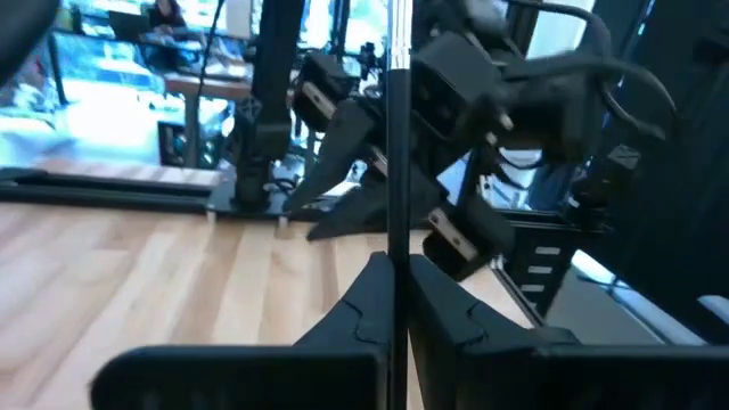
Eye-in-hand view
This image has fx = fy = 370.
Tell me if the point at [237, 174] is farther away than the thin brush at [395, 136]. Yes
Tell me if the point at [608, 244] is farther away than the point at [72, 30]. No
Tell me if the point at [491, 297] is farther away than the point at [127, 24]. No
Tell me if the point at [124, 194] is farther away than the point at [442, 18]. Yes
Could you tell me how far apart the point at [491, 297] and the thin brush at [395, 136] really are? Answer in a sentence. The direct distance between the point at [491, 297] and the thin brush at [395, 136] works out to 443 mm.
